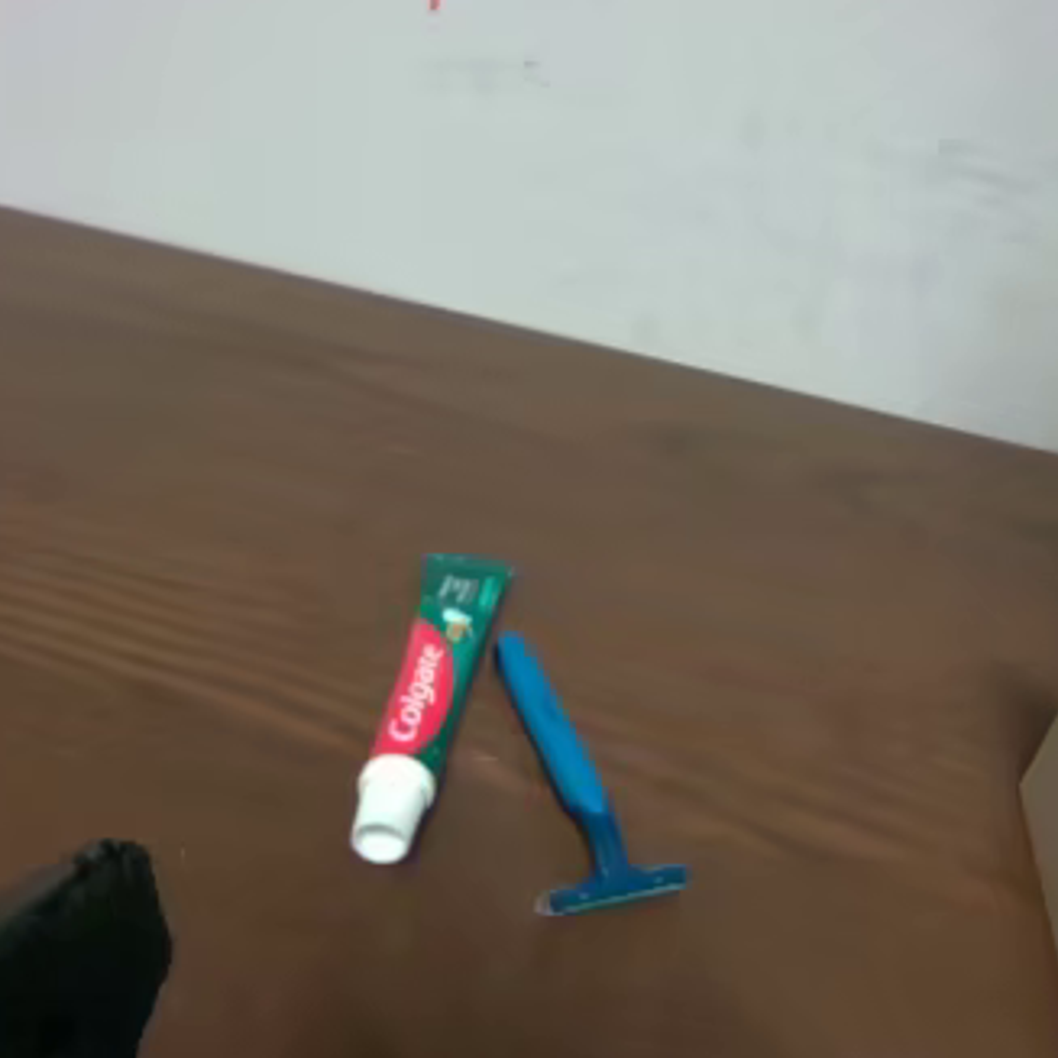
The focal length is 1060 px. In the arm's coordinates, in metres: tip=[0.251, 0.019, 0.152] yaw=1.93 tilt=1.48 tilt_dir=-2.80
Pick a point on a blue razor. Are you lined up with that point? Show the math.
Blue razor: at (622, 881)
Spot straight below the gripper: below the picture
Error right in the picture ≈ 0.031 m
Error up in the picture ≈ 0.133 m
Picture right, in the arm's axes = (cos(yaw), sin(yaw)) = (cos(1.93), sin(1.93)) = (-0.352, 0.936)
Picture up, in the arm's axes = (-sin(yaw), cos(yaw)) = (-0.936, -0.352)
Move = error right * picture right + error up * picture up = 0.031 * (-0.352, 0.936) + 0.133 * (-0.936, -0.352) = (-0.135, -0.018) m
Goal = tip + move = (0.251, 0.019) + (-0.135, -0.018) = (0.116, 0.001) m
Length of the move = sqrt((-0.135)^2 + (-0.018)^2) = 0.136 m
Lined up (within 0.02 m)? 0.136 >= 0.02, so no
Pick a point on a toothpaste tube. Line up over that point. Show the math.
Toothpaste tube: at (467, 580)
Spot straight below the gripper: below the picture
Error right in the picture ≈ -0.031 m
Error up in the picture ≈ 0.256 m
Picture right, in the arm's axes = (cos(yaw), sin(yaw)) = (cos(1.93), sin(1.93)) = (-0.352, 0.936)
Picture up, in the arm's axes = (-sin(yaw), cos(yaw)) = (-0.936, -0.352)
Move = error right * picture right + error up * picture up = -0.031 * (-0.352, 0.936) + 0.256 * (-0.936, -0.352) = (-0.229, -0.119) m
Goal = tip + move = (0.251, 0.019) + (-0.229, -0.119) = (0.022, -0.100) m
Length of the move = sqrt((-0.229)^2 + (-0.119)^2) = 0.258 m
Lined up already (within 0.02 m)? 0.258 >= 0.02, so no
